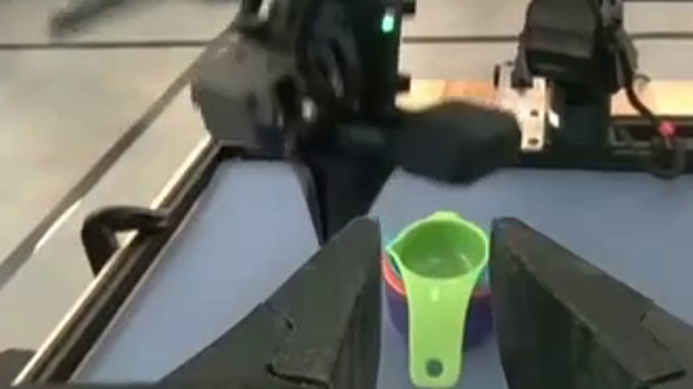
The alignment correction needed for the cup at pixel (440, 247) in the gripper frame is 0.036 metres to the right and 0.191 metres down.
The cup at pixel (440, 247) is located 0.384 metres from the end effector's fingertips.
